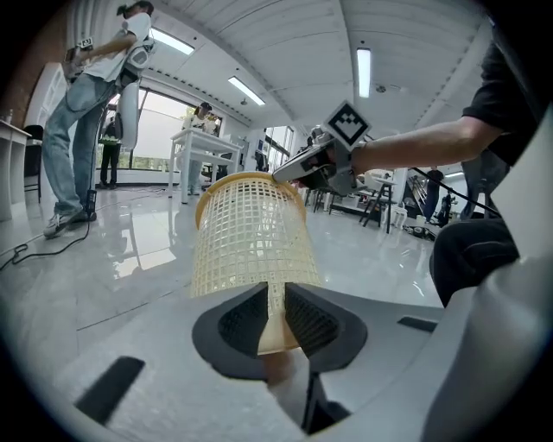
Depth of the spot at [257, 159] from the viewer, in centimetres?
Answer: The camera is 522.6 centimetres from the spot at [257, 159].
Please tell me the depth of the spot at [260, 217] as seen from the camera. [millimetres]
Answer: Depth: 199 millimetres.
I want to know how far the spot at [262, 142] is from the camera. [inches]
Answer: It's roughly 218.4 inches from the lens.
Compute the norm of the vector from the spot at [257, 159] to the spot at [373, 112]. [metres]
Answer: Roughly 4.449 metres.
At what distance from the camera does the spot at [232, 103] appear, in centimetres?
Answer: Its depth is about 329.4 centimetres.
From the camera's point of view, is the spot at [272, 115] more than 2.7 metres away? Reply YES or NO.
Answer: YES
